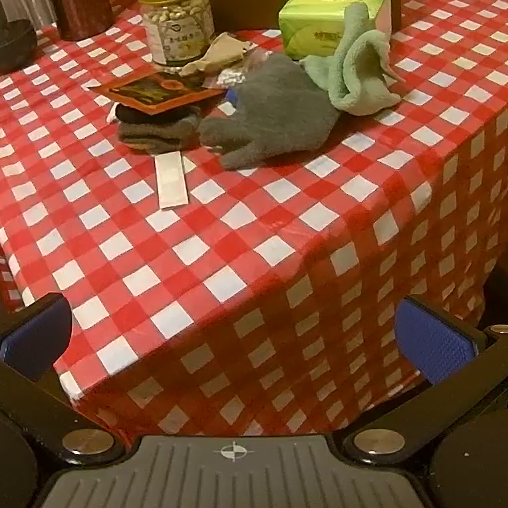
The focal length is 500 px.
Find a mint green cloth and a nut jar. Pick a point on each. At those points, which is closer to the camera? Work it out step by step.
Mint green cloth: at (354, 74), depth ≈ 50.8 cm
Nut jar: at (176, 12), depth ≈ 64.4 cm
Comparison: 50.8 < 64.4
Closer: mint green cloth
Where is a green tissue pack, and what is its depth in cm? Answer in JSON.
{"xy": [313, 14], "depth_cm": 60.9}
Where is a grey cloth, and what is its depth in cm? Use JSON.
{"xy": [284, 114], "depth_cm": 53.4}
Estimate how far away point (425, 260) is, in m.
0.569
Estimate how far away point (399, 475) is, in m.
0.050
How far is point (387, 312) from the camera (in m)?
0.581
